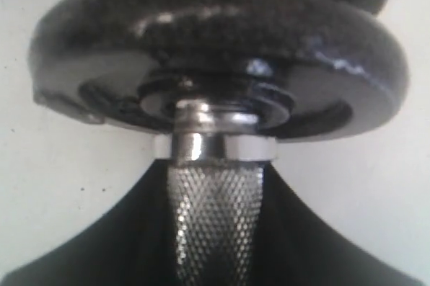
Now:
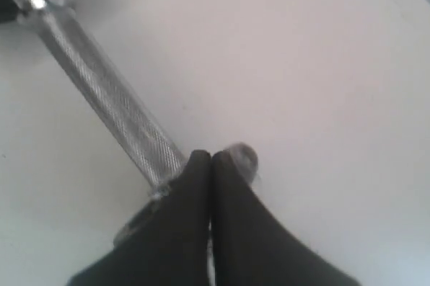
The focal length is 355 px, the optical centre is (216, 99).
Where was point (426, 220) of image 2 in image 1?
out of view
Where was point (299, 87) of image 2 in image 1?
out of view
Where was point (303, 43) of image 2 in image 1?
out of view
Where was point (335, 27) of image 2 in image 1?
out of view
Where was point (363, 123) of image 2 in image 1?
out of view
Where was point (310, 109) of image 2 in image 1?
out of view
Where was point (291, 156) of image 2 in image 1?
out of view
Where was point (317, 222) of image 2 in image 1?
out of view
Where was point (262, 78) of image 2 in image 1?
out of view
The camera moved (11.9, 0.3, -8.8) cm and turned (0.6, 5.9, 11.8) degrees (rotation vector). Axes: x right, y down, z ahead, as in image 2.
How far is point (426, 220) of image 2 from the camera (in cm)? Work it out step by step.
Match in image 1: out of view, so can't triangulate
Depth by eye ≈ 28.7 cm
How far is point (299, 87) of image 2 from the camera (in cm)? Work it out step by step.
Match in image 1: out of view, so can't triangulate
Depth by eye ≈ 29.5 cm
